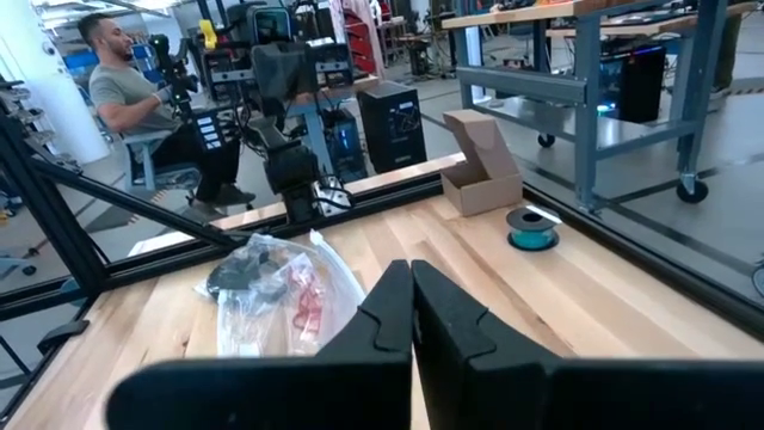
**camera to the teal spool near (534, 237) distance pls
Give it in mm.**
Depth: 510 mm.

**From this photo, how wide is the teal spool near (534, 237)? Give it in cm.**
The teal spool near (534, 237): about 5.3 cm.

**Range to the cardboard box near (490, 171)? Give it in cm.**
Around 60.6 cm.

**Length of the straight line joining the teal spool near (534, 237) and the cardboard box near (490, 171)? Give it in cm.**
My estimate is 14.0 cm.

